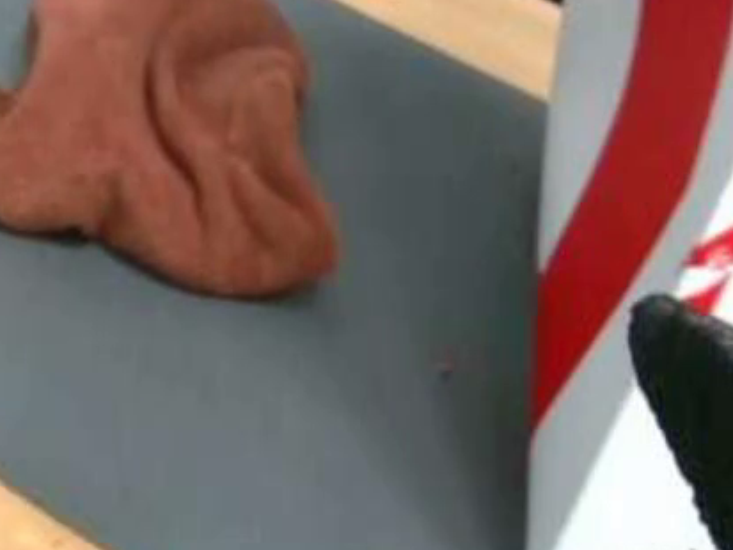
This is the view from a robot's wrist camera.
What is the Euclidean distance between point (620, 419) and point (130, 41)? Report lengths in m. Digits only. 0.186
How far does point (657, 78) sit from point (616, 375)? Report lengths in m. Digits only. 0.058
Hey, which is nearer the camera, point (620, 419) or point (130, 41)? point (620, 419)
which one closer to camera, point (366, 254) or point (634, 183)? point (634, 183)
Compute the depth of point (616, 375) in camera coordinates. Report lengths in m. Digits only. 0.203
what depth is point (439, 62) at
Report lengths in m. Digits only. 0.510
